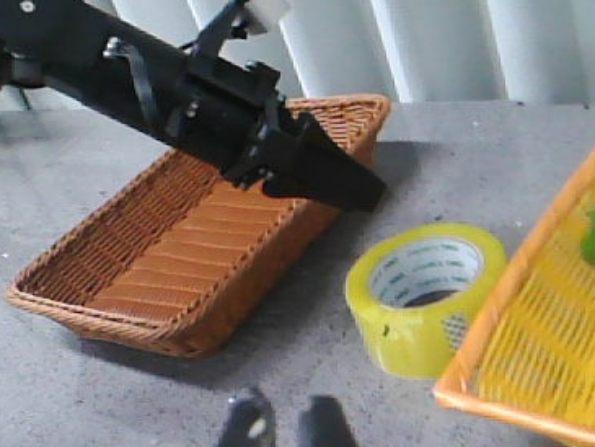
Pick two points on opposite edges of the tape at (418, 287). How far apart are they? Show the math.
Physical size ≈ 11.5 cm
Edges: (375, 359), (453, 224)
Apparent size = √((453 − 375)² + (359 − 224)²) = 156 px
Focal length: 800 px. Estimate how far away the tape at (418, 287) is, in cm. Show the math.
Depth = focal length × physical size ÷ apparent size = 800 × 11.5 ÷ 156 = 59.0 cm
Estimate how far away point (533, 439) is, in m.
0.46
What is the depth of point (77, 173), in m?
1.08
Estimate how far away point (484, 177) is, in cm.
70.5
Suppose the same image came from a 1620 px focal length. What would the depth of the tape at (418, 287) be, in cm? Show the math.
Depth = focal length × physical size ÷ apparent size = 1620 × 11.5 ÷ 156 = 119.4 cm
